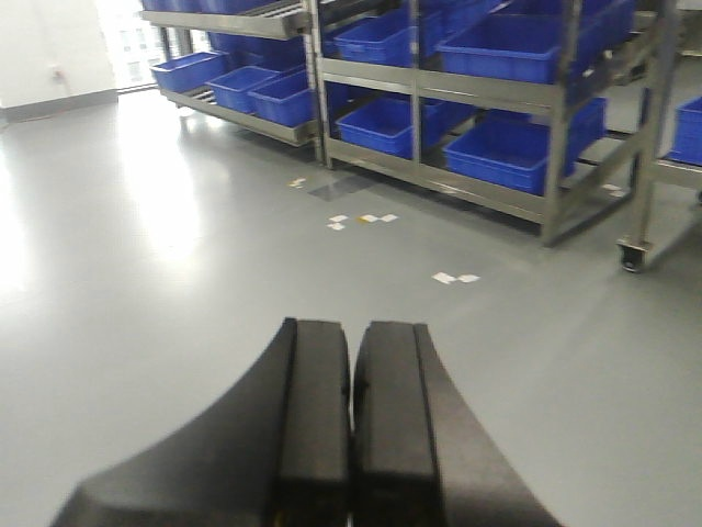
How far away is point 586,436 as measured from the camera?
4.081 ft

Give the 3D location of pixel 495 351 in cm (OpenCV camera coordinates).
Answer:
(43.8, 31.1, 151.3)

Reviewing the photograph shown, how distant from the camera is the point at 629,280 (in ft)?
5.942

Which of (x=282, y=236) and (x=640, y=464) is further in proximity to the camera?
(x=282, y=236)

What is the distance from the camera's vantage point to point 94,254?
2.158 meters

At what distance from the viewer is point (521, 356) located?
1.495 m

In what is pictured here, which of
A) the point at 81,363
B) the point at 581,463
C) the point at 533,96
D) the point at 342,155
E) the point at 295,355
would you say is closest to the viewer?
the point at 295,355

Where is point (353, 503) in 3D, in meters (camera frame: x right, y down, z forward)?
(0.002, 0.038, 0.078)

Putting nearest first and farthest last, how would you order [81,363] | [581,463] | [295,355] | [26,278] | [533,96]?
[295,355] < [581,463] < [81,363] < [533,96] < [26,278]

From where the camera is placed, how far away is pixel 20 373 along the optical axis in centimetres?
152.3

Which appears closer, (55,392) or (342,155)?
(55,392)

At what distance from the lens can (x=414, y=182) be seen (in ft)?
8.092

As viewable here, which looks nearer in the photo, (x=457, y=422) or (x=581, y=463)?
(x=457, y=422)

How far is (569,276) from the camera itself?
185.4 centimetres

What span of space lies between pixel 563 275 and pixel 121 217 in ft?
6.094

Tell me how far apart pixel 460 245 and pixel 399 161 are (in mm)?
588

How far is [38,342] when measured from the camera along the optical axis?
1652 millimetres

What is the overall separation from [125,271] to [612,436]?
1.634 metres

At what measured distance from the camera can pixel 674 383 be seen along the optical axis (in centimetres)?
139.0

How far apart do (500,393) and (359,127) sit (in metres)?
1.611

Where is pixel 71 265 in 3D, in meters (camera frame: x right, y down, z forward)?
(-1.009, 0.096, 2.083)

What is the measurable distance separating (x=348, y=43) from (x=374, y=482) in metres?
2.570

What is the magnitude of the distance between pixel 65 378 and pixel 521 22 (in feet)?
6.591
